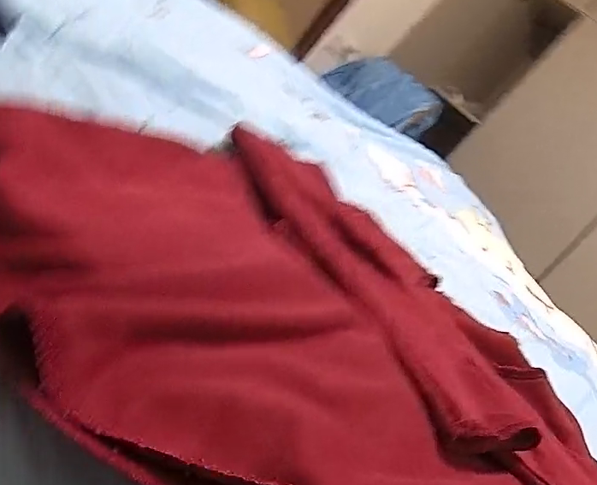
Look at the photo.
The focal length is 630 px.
the spot at pixel (x=558, y=157) / the spot at pixel (x=219, y=22) distance (m): 2.23
straight-line distance the spot at pixel (x=173, y=100) to the spot at pixel (x=549, y=272) (m): 2.66
3D dist the spot at pixel (x=539, y=20) to the spot at pixel (x=244, y=59) (m): 2.95
depth order the spot at pixel (x=244, y=59) vs the spot at pixel (x=581, y=49) - farther: spot at pixel (x=581, y=49)
